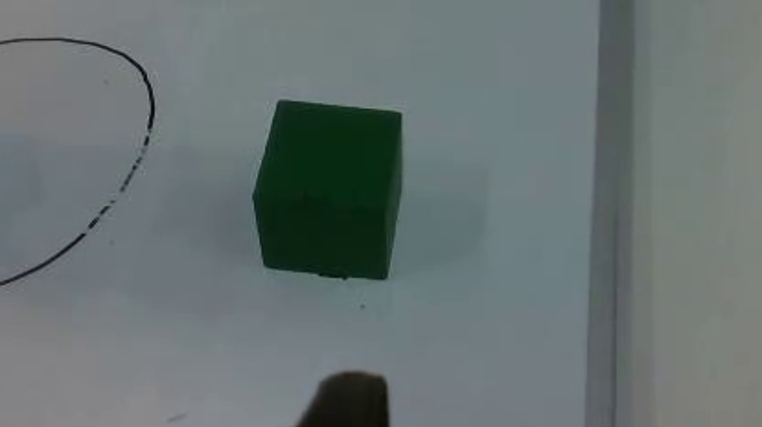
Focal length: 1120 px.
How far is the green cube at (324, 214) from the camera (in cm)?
44.4
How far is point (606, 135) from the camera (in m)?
0.496
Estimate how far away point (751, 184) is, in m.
0.481
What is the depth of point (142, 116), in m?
0.499
